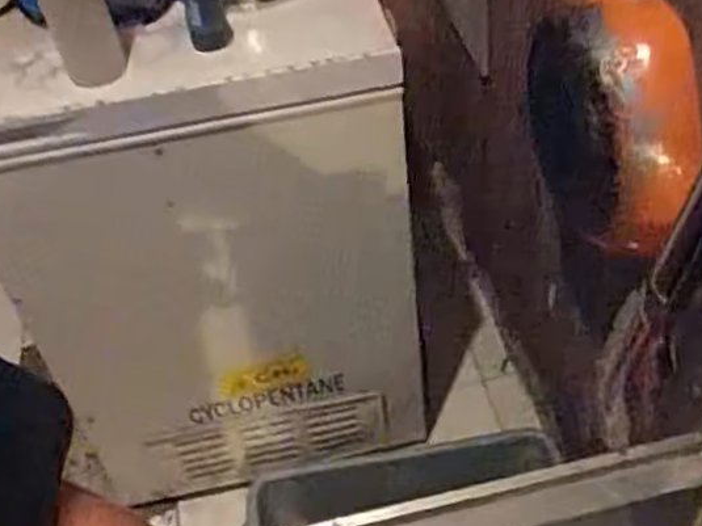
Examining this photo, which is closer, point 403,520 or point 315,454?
point 403,520

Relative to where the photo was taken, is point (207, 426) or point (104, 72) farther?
point (207, 426)

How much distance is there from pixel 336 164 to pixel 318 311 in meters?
0.246

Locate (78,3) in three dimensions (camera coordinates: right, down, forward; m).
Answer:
(-0.293, -0.279, 0.907)

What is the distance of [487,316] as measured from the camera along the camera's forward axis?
158.7 centimetres

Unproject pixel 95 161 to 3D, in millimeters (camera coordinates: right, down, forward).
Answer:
(-291, -115, 975)

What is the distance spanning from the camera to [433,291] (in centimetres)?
161.1

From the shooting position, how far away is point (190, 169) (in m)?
0.994

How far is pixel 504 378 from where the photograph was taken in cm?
159.9

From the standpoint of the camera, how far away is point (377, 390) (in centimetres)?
134.9

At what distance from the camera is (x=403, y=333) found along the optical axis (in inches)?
49.81

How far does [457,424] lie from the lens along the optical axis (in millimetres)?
1618

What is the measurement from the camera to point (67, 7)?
0.913 m

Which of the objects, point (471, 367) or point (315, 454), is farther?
point (471, 367)

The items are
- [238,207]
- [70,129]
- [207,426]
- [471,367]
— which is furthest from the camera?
[471,367]

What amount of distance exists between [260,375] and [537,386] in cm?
50.1

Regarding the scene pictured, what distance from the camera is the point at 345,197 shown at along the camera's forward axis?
1.078 metres

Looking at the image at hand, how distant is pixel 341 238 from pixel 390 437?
44.2 centimetres

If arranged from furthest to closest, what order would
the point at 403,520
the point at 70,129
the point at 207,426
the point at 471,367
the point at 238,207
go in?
the point at 471,367, the point at 207,426, the point at 238,207, the point at 70,129, the point at 403,520

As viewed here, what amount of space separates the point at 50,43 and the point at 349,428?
2.470 feet

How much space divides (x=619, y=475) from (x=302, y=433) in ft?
2.538

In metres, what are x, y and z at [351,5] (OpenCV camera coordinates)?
(0.000, -0.294, 0.956)

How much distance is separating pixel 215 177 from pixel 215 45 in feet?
0.512
